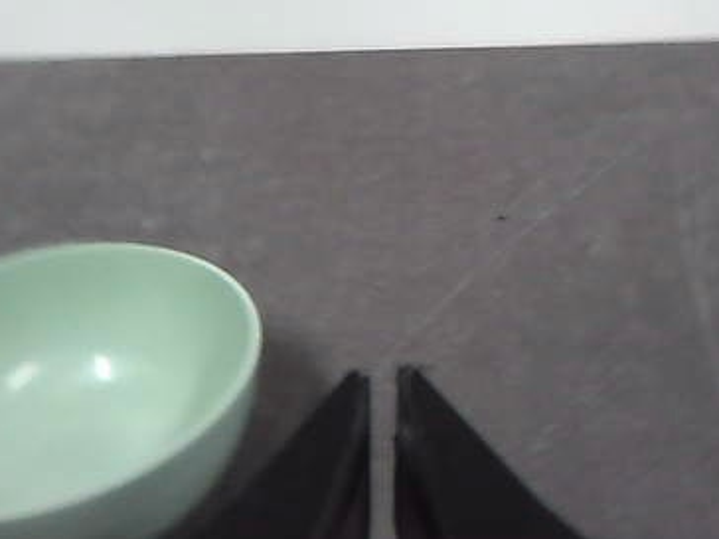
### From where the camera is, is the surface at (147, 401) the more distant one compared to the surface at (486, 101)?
no

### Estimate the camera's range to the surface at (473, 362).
14.6 in

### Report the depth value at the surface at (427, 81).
25.6 in

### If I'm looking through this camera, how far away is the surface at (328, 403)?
4.6 in

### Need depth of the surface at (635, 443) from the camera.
12.9 in

